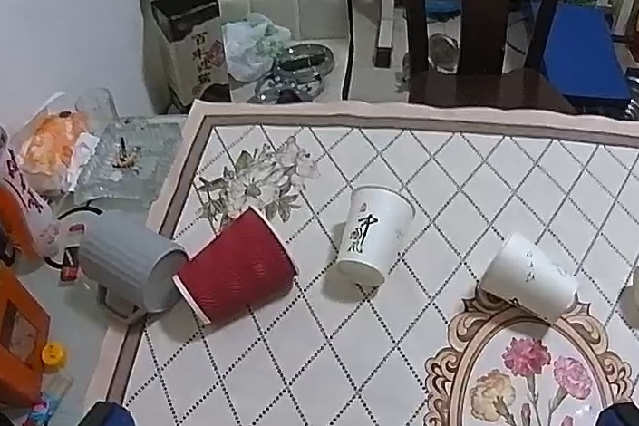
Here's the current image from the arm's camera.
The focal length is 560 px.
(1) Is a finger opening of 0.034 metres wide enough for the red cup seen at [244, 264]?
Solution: no
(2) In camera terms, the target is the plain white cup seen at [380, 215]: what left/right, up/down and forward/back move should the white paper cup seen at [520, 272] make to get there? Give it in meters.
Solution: 0.13 metres left, 0.06 metres up and 0.04 metres forward
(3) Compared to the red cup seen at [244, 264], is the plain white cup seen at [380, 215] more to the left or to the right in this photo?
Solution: right
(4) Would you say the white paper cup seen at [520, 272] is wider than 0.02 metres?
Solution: yes
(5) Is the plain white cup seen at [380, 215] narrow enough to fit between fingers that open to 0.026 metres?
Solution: no
